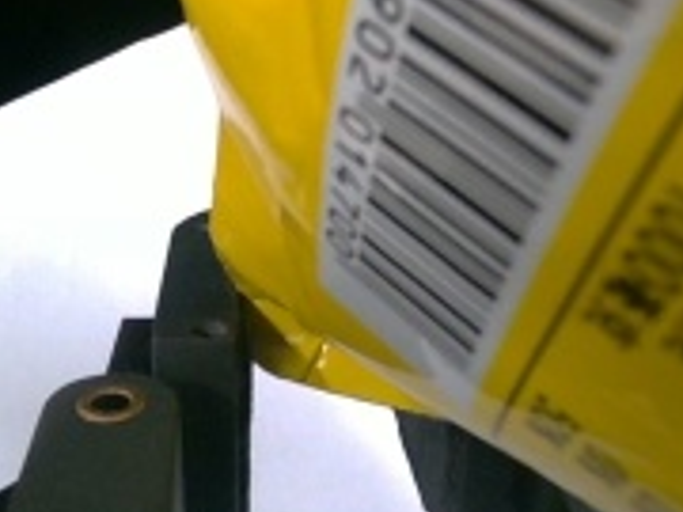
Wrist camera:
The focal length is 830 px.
Question: what is distance between point (165,202) and point (468,282)
Options: 0.48 m | 0.83 m | 0.27 m | 0.16 m
Answer: 0.27 m

Question: Which is farther away in this picture, point (206,92) or point (381,134)?
Options: point (381,134) | point (206,92)
Answer: point (206,92)

Question: Which of point (165,202) or point (468,282) is the shorter distance from the camera?
Options: point (468,282) | point (165,202)
Answer: point (468,282)

Question: how far apart point (381,134) and point (206,92)
Options: 0.46 m | 0.22 m | 0.32 m | 0.15 m
Answer: 0.32 m

Question: Not the pixel distance, the real one: how far is point (229,297) from point (263,396)?
Options: 0.16 m | 0.08 m | 0.78 m | 0.36 m
Answer: 0.16 m

Question: Distance from camera: which is greater, point (263,396) or point (483,358)?
Options: point (483,358) | point (263,396)
Answer: point (263,396)

Question: Distance of point (229,297) from the lens?
Options: 0.24 m | 0.15 m | 0.06 m | 0.09 m
Answer: 0.09 m

